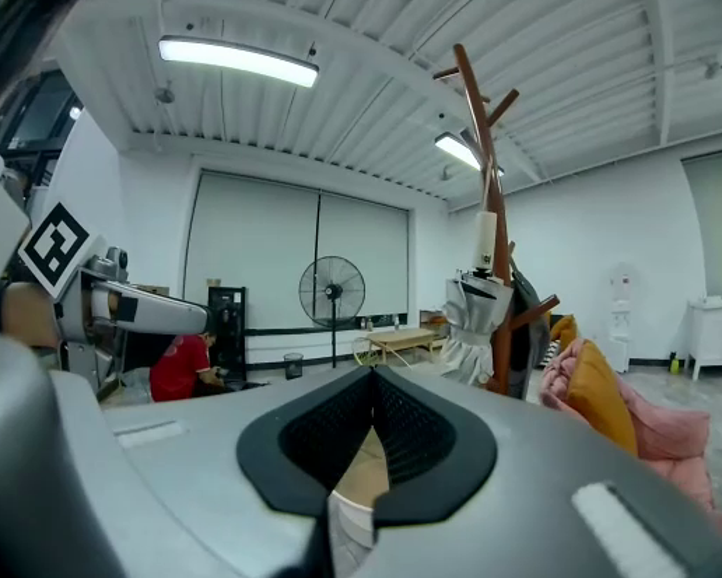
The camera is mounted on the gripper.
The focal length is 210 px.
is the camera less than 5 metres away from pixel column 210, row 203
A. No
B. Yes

B. Yes

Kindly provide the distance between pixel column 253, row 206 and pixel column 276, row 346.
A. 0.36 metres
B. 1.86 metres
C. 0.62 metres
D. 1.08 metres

B. 1.86 metres

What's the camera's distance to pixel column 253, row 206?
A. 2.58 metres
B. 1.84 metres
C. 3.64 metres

A. 2.58 metres

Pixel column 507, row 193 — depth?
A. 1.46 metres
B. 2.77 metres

B. 2.77 metres

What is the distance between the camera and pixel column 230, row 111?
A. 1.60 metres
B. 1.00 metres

A. 1.60 metres

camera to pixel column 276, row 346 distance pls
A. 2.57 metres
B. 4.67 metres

A. 2.57 metres

